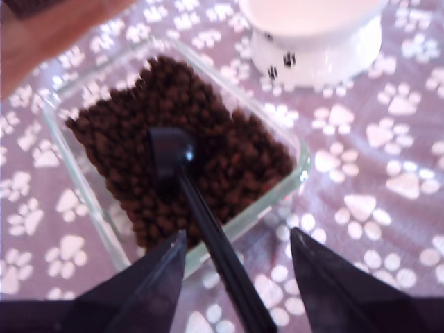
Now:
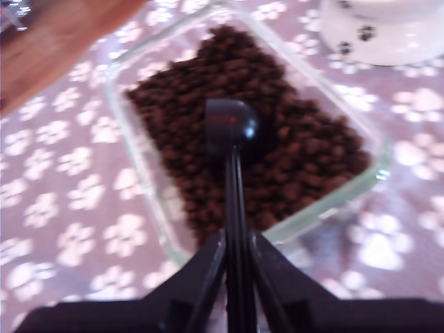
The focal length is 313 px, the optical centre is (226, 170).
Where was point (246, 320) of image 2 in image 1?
on the gripper
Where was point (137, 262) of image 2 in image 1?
[78, 282]
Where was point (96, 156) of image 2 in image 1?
[36, 180]
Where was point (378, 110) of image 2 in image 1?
[301, 125]
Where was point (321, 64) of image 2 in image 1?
[252, 87]
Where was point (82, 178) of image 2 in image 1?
[22, 203]
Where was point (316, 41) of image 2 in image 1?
[248, 67]
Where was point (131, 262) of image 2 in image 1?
[72, 282]
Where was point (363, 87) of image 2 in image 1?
[289, 105]
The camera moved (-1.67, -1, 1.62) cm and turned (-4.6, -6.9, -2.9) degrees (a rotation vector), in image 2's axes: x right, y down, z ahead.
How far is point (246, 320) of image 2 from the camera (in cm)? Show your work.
Same point in image 1: it moves with the camera, so can't triangulate
Depth by eye ~ 9.4 cm
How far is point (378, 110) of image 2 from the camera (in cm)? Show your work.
Same point in image 1: (301, 125)
Lens distortion: small
Without the rotation = (301, 125) rotated by (4.6, 6.9, 2.9) degrees = (347, 102)
Parallax in x = 347 - 378 = -31 px
Pixels from centre = 347 - 226 = 121 px
Depth = (focal length * move right - pixels from centre * move ahead) / parallax = (313 * (-1.67) - 121 * 1.62) / (-31) = (-522.71 - 196.02) / (-31) = -718.73 / (-31) = 23.2 cm
